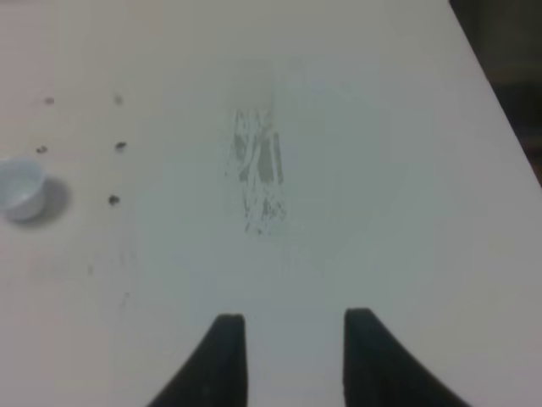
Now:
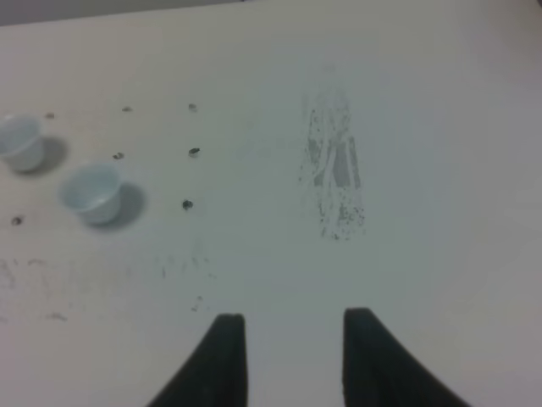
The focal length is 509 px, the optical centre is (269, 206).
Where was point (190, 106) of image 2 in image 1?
[114, 99]
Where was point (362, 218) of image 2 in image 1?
[284, 212]
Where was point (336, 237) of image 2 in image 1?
[260, 232]
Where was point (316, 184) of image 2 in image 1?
[241, 179]
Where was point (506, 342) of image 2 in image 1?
[408, 324]
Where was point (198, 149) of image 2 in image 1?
[125, 143]
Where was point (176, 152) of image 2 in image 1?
[102, 146]
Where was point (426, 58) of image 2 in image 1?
[345, 58]
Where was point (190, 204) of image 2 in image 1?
[116, 200]
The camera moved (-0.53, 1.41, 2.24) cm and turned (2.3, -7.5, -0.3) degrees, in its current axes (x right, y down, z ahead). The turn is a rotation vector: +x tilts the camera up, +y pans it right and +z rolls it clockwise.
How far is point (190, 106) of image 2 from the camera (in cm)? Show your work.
In image 1: (114, 99)
Lens distortion: small
Corrected for the turn = (114, 99) rotated by (-2.3, 7.5, 0.3) degrees = (186, 122)
Shift in y = 122 - 106 = 16 px
Pixels from centre = 122 - 206 = -84 px
Depth = (focal length * move down - pixels from centre * move ahead) / shift = (509 * 1.41 - (-84) * 2.24) / 16 = (717.69 - (-188.16)) / 16 = 905.85 / 16 = 56.6 cm
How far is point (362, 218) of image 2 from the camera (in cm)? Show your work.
In image 1: (284, 212)
Lens distortion: small
Corrected for the turn = (284, 212) rotated by (-2.3, 7.5, 0.3) degrees = (351, 233)
Shift in y = 233 - 218 = 15 px
Pixels from centre = 233 - 206 = 27 px
Depth = (focal length * move down - pixels from centre * move ahead) / shift = (509 * 1.41 - 27 * 2.24) / 15 = (717.69 - 60.48) / 15 = 657.21 / 15 = 43.8 cm
